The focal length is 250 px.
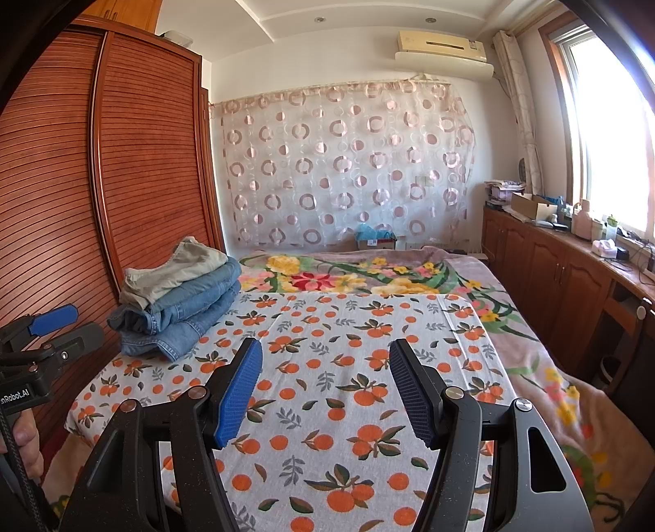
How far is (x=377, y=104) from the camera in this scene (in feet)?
5.58

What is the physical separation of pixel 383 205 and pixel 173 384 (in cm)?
205.4

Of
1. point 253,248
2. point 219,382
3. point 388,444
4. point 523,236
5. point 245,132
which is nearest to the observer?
point 219,382

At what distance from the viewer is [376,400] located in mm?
286

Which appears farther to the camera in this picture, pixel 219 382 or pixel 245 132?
pixel 245 132

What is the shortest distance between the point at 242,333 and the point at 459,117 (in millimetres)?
2294

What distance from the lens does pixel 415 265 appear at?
133.0 centimetres

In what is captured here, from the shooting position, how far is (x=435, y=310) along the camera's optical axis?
0.46 meters

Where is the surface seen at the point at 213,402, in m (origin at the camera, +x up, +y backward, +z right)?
(-0.041, -0.071, -0.037)

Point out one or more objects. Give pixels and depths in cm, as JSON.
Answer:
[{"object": "floral blanket", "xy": [368, 274], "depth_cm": 122.4}, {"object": "sheet", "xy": [348, 368], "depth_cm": 34.8}, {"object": "wooden louvred wardrobe", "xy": [143, 163], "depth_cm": 79.2}]

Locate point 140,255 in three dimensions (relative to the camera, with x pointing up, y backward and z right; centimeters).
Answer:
(9.6, -83.7, -76.0)

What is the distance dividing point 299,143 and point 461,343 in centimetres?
206.8

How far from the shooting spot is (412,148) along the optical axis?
1811 millimetres

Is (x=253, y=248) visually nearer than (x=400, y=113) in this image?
No

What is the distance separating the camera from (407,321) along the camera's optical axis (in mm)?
436

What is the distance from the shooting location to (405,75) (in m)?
1.56

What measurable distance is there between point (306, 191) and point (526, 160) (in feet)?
6.38

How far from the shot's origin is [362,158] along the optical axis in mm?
1923
